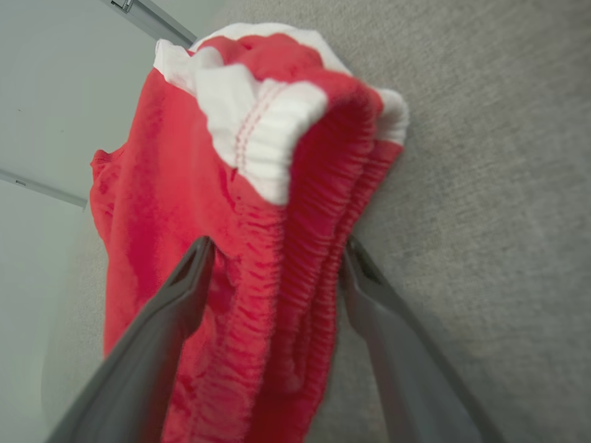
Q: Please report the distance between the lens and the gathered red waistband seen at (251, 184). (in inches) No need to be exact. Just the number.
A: 3
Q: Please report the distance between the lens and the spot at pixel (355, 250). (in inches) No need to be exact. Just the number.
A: 4
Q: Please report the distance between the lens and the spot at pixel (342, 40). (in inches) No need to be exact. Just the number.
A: 5
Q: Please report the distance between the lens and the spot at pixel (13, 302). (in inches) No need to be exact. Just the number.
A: 36
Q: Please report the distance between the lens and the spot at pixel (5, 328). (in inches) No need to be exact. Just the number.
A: 35
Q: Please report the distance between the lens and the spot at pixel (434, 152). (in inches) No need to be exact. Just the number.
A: 3
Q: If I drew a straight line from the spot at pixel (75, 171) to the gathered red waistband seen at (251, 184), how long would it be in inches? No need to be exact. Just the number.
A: 47
